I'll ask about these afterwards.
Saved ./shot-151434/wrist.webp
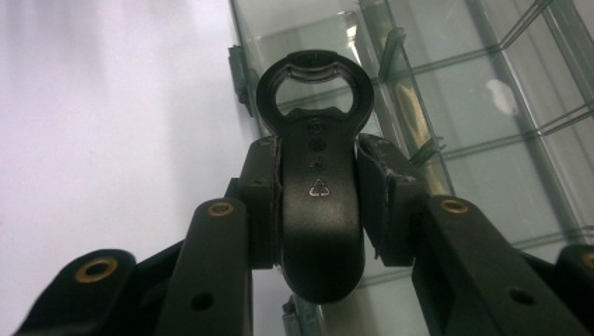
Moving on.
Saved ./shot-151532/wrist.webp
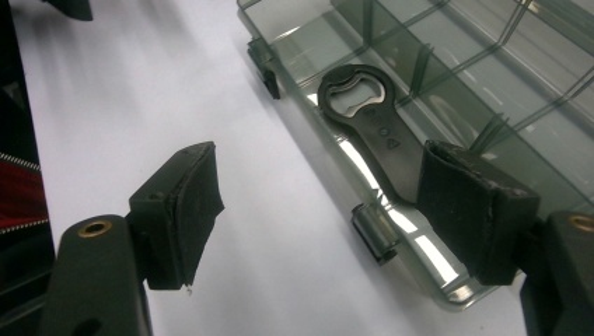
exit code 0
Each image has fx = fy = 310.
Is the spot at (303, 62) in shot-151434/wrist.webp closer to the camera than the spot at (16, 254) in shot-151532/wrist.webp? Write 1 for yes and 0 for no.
1
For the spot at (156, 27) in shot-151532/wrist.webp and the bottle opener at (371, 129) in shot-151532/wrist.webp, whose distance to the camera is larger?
spot at (156, 27) in shot-151532/wrist.webp
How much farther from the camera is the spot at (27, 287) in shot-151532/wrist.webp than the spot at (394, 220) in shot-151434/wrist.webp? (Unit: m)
0.111
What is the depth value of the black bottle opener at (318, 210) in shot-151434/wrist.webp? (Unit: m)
0.084
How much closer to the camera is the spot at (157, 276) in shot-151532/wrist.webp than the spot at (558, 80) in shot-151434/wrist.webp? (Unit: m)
0.076
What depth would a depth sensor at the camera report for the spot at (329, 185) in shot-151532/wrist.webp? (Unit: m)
0.172
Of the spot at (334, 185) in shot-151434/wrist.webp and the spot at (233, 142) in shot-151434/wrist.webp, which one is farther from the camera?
spot at (233, 142) in shot-151434/wrist.webp
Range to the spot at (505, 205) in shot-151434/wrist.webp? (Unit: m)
0.142
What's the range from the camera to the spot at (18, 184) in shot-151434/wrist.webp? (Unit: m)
0.181
